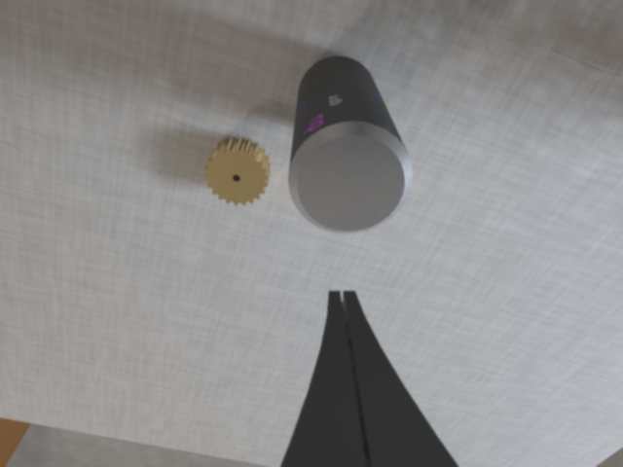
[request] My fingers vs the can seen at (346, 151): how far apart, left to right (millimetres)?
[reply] right: 6 mm
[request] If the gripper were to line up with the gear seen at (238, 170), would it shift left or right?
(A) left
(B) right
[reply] (A)
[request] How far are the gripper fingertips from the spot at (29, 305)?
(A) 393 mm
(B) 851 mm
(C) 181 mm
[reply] (A)
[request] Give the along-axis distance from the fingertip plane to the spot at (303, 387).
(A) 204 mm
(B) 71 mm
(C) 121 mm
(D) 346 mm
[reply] (A)
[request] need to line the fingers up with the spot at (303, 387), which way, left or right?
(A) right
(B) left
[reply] (B)
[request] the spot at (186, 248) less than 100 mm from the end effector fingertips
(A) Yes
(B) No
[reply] (B)
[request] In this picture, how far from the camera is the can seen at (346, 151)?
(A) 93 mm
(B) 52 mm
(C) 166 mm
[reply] (C)
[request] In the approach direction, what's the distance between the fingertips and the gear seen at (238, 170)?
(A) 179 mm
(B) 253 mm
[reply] (A)
